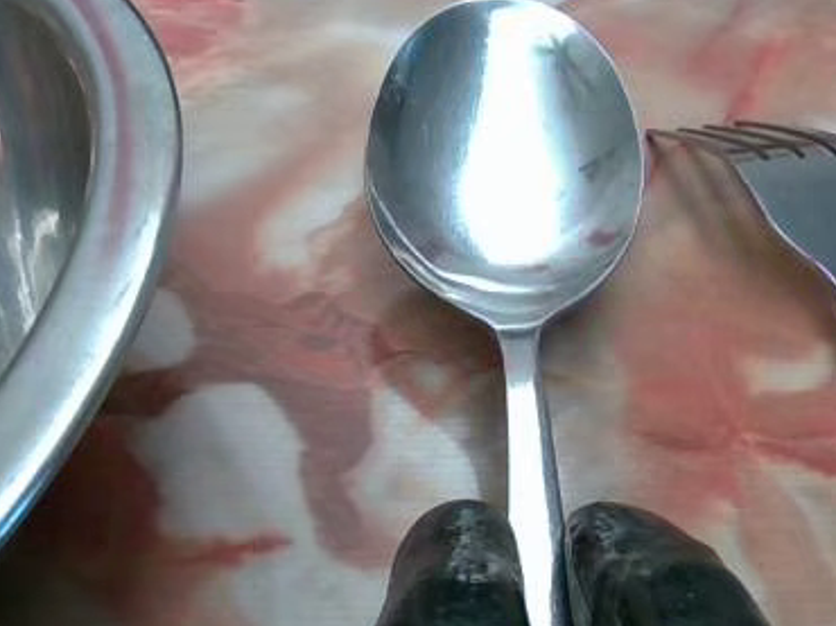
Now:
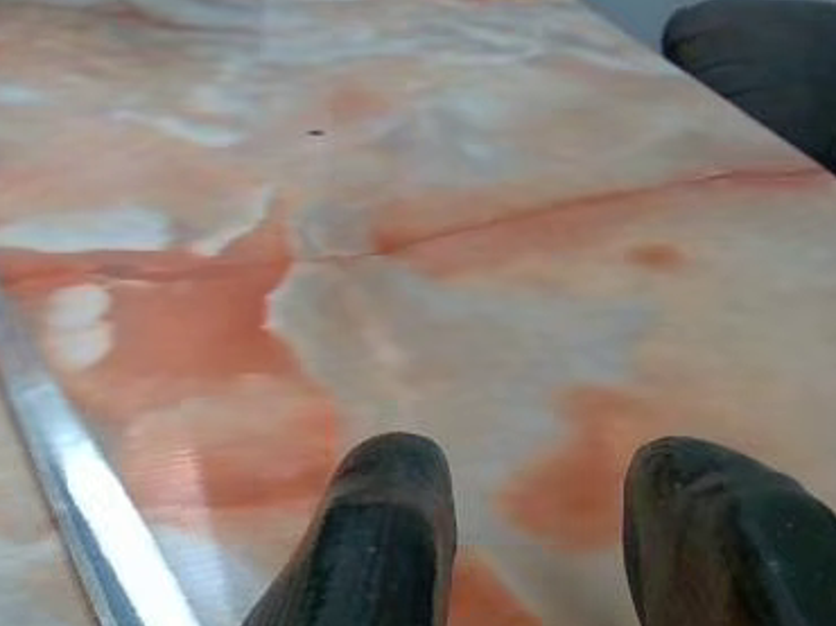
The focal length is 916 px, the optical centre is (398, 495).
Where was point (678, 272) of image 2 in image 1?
out of view
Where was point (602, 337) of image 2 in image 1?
out of view
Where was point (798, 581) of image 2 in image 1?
on the gripper
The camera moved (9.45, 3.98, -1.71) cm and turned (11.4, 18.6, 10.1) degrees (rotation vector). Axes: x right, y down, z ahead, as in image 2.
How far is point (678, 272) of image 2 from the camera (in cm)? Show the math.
In image 1: out of view, so can't triangulate
Estimated depth ≈ 21.4 cm
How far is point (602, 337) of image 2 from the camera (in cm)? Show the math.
In image 1: out of view, so can't triangulate
Estimated depth ≈ 18.8 cm
